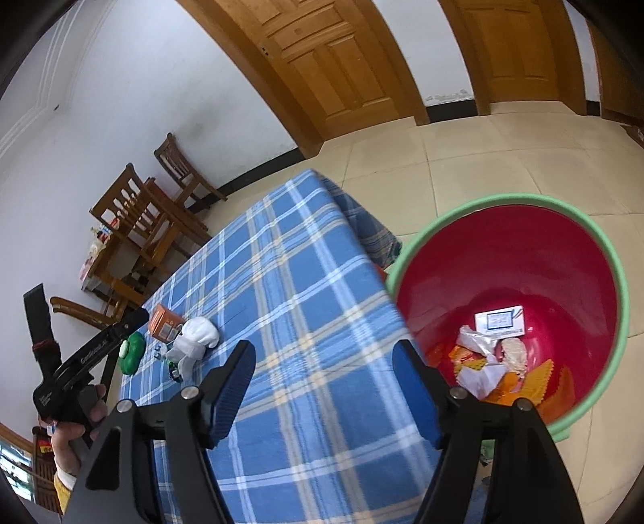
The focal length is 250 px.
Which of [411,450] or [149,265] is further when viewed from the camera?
[149,265]

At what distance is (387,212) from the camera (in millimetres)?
1048

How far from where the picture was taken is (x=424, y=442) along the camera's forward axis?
0.386ft

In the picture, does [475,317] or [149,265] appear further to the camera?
[149,265]

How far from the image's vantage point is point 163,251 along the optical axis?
1338 millimetres

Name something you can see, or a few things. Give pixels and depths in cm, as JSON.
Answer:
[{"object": "red bin", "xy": [507, 258], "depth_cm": 25.9}]

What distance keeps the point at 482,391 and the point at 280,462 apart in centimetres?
29.1

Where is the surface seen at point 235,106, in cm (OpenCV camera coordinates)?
(-65.7, -130.7, 143.5)

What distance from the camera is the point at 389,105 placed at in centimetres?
141.1

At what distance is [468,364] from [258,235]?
1.244 feet

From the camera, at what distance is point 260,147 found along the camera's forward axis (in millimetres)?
1771

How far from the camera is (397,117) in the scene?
147.9 centimetres

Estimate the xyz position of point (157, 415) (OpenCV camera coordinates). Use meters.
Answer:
(-0.059, 0.048, 0.063)

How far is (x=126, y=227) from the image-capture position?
3.689 feet

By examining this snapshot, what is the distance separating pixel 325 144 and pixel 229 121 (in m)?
0.813

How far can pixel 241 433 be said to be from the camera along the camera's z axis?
18.5cm

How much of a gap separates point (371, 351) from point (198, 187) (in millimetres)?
2625

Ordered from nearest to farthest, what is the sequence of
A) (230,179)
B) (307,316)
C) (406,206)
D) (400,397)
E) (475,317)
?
(400,397) → (307,316) → (475,317) → (406,206) → (230,179)
